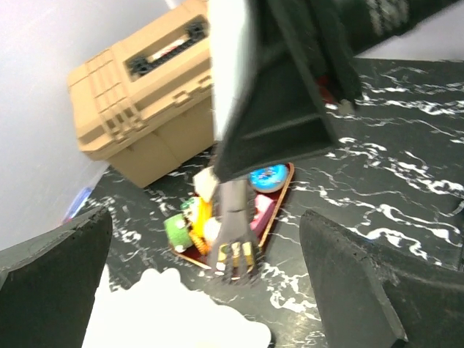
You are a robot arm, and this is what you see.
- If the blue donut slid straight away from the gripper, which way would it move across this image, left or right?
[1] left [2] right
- 2
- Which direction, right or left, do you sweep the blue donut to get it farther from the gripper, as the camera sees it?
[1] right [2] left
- 1
